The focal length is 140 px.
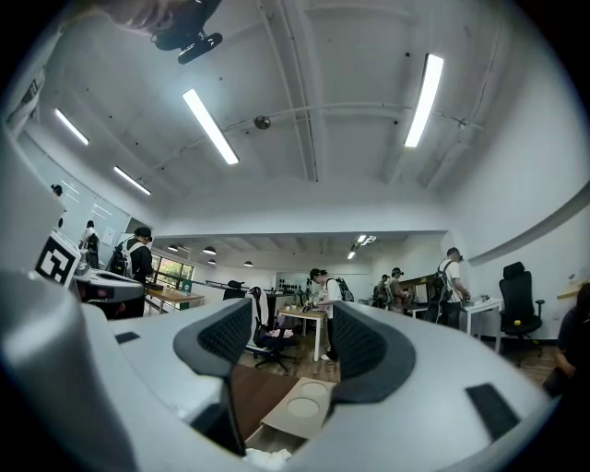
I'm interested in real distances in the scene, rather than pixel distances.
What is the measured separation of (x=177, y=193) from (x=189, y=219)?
63.80 inches

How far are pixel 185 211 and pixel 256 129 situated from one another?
3.330m

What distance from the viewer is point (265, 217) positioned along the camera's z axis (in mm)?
2895

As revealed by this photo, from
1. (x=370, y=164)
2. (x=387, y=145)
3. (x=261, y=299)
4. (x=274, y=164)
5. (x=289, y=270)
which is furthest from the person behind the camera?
(x=289, y=270)

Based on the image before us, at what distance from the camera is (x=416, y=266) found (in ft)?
10.561

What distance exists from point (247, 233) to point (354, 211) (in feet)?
7.221

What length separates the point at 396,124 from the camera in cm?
158.1

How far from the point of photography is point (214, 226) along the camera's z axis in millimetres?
3136

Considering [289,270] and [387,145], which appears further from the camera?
[289,270]

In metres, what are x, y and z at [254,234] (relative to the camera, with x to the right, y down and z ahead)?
(-0.809, 0.009, 2.840)

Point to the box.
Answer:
(300, 406)

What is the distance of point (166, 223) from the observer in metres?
3.765

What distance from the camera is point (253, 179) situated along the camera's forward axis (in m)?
3.360

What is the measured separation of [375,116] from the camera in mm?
1584

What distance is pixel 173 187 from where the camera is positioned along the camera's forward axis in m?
3.758

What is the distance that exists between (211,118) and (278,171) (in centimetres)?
190.0

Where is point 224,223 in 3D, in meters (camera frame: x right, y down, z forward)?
(-1.638, -0.252, 3.092)

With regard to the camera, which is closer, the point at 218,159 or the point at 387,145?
the point at 387,145
